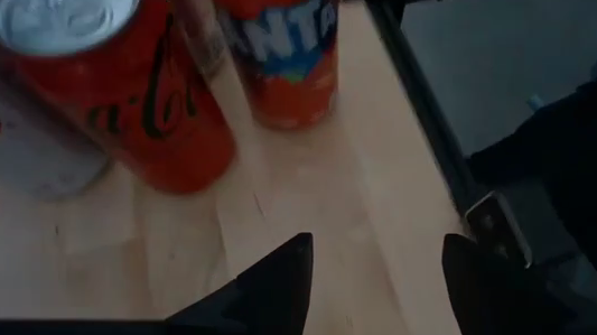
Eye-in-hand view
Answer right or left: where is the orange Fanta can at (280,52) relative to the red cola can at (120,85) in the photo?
right

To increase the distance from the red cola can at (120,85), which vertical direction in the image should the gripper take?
down

